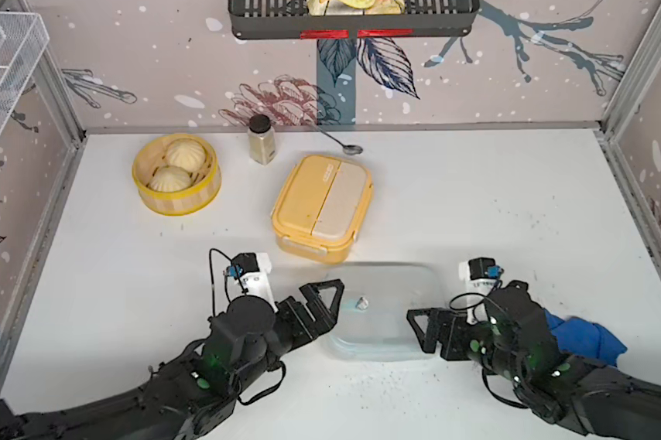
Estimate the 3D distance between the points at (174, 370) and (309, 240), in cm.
36.8
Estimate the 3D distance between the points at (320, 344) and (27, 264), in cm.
59.5
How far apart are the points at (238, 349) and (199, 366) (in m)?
0.077
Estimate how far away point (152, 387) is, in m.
0.595
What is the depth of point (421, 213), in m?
1.099
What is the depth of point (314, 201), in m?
1.004
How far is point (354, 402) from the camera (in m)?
0.870
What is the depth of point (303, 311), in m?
0.858
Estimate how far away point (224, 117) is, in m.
1.265
